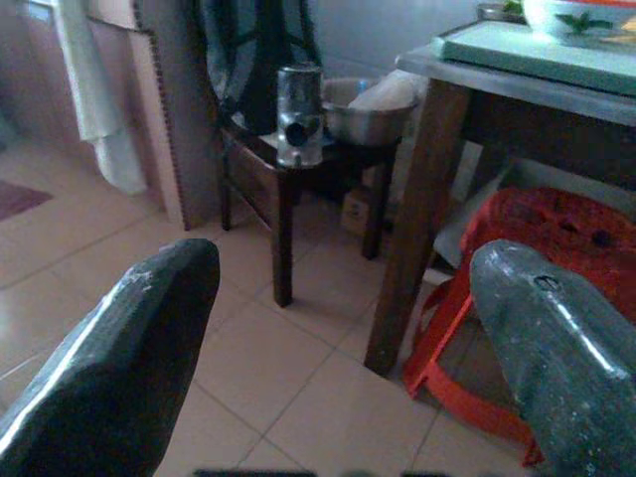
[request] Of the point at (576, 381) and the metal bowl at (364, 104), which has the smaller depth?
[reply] point at (576, 381)
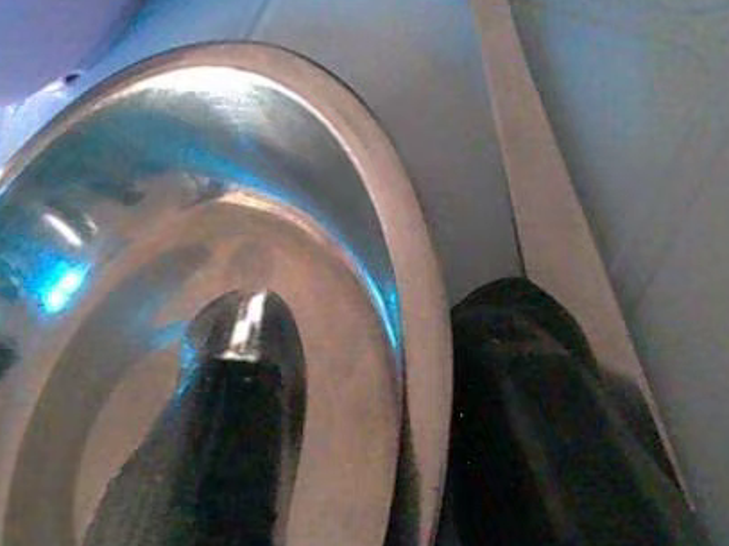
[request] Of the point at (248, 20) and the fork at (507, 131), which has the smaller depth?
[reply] fork at (507, 131)
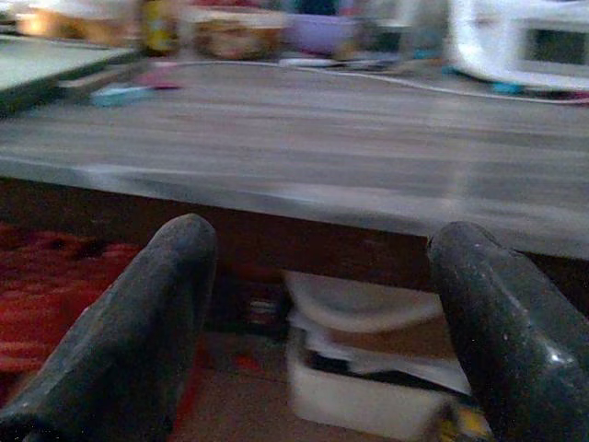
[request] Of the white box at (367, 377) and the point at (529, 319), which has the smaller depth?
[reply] point at (529, 319)
